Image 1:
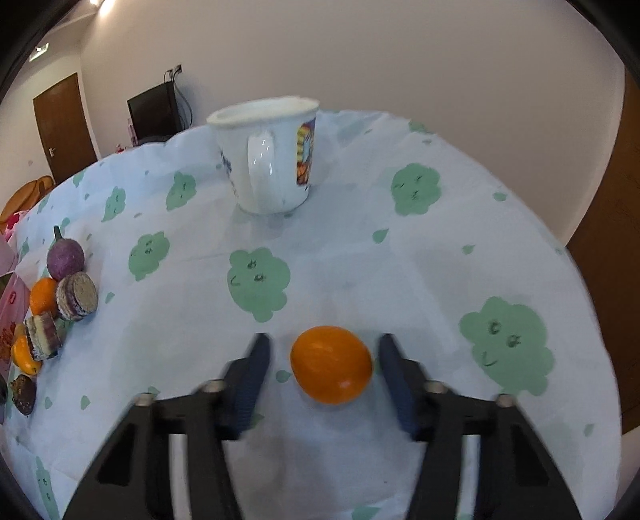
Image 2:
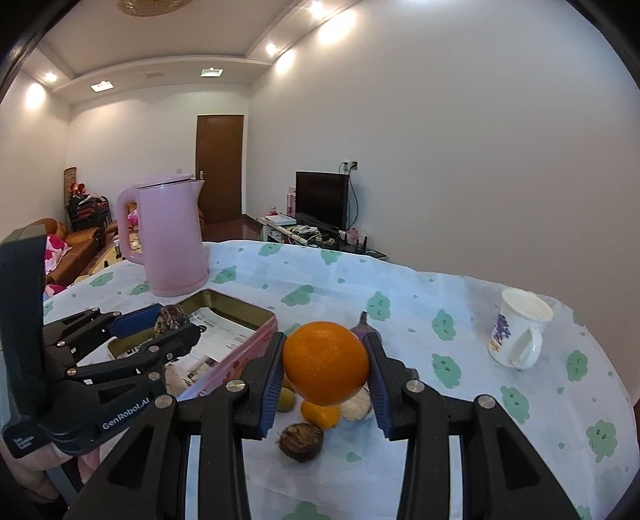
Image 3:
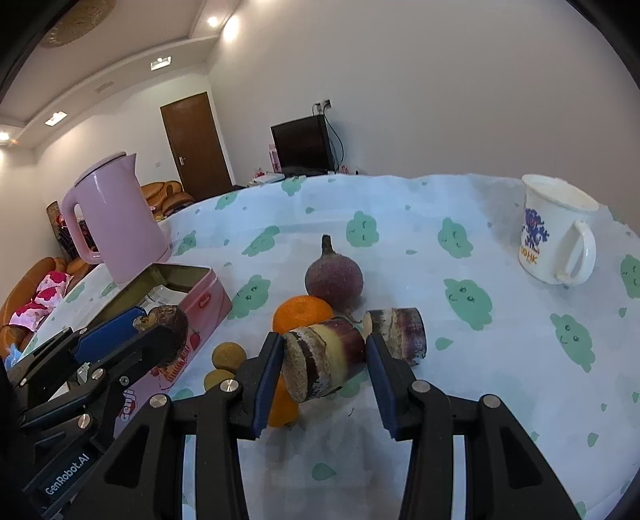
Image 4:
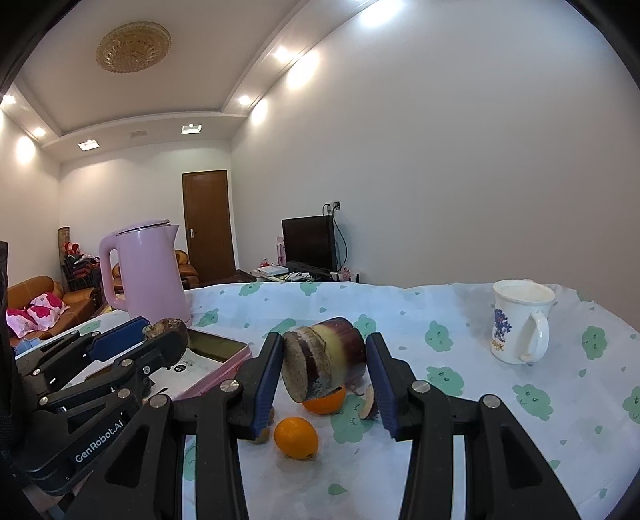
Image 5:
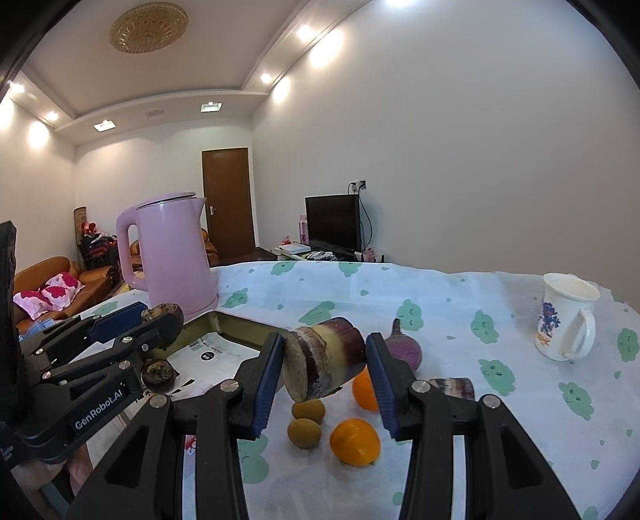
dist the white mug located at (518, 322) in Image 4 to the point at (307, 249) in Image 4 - 196 cm
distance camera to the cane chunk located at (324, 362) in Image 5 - 10 cm
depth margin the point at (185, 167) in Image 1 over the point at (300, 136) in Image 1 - 9 cm
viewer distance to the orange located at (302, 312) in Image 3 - 17 cm
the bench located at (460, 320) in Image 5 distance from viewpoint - 33 cm
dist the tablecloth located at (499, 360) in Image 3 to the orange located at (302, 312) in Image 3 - 15 cm
